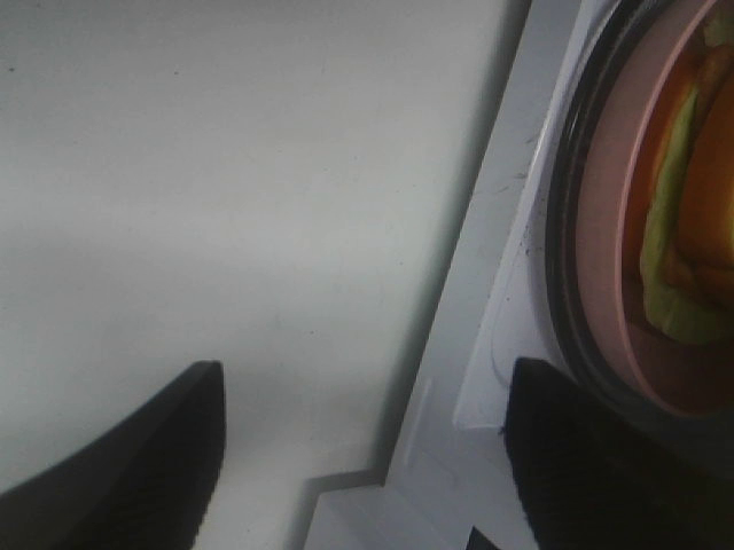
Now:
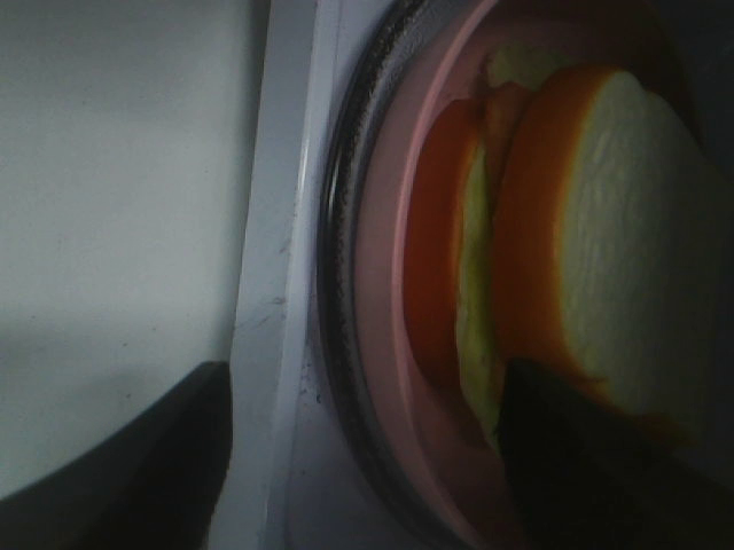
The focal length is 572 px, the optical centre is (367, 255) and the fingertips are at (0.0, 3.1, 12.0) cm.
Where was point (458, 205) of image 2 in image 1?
[668, 129]
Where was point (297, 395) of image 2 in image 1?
[518, 244]
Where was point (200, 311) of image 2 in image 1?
[442, 179]
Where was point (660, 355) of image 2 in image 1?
out of view
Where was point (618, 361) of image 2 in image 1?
out of view
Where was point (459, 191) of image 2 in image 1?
[671, 119]
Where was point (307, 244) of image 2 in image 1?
[550, 141]
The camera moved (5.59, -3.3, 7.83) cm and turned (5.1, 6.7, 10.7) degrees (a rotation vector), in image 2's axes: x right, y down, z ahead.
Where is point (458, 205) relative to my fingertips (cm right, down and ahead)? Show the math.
In image 1: (668, 129)
Lens distortion: small
With the camera's turn undone = (668, 129) rotated by (-5.1, -6.7, -10.7) degrees = (561, 142)
Parallax in x = 561 - 458 = 103 px
Pixels from centre = 561 - 367 = 194 px
Depth = (focal length * move right - pixels from centre * move ahead) / parallax = (572 * 5.59 - 194 * 7.83) / 103 = (3197.48 - 1519.02) / 103 = 1678.46 / 103 = 16.3 cm
Right of the camera = (x - centre x) * depth / focal length = (458 - 367) * 16.3 / 572 = 2.6 cm
Down from the camera = (y - centre y) * depth / focal length = (205 - 255) * 16.3 / 572 = -1.4 cm
Offset = (right, down, depth) - fingertips = (2.6, -1.4, 16.3) - (0.0, 3.1, 12.0) = (2.6, -4.5, 4.3) cm
Between the fingers? no
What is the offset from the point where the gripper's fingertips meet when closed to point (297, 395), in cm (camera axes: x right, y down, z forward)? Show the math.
In image 1: (518, 244)
Lens distortion: small
With the camera's turn undone = (518, 244) rotated by (-5.1, -6.7, -10.7) degrees = (449, 273)
Parallax in x = 449 - 297 = 152 px
Pixels from centre = 449 - 367 = 82 px
Depth = (focal length * move right - pixels from centre * move ahead) / parallax = (572 * 5.59 - 82 * 7.83) / 152 = (3197.48 - 642.06) / 152 = 2555.42 / 152 = 16.8 cm
Right of the camera = (x - centre x) * depth / focal length = (297 - 367) * 16.8 / 572 = -2.1 cm
Down from the camera = (y - centre y) * depth / focal length = (395 - 255) * 16.8 / 572 = 4.1 cm
Offset = (right, down, depth) - fingertips = (-2.1, 4.1, 16.8) - (0.0, 3.1, 12.0) = (-2.1, 1.0, 4.8) cm
Between the fingers? no
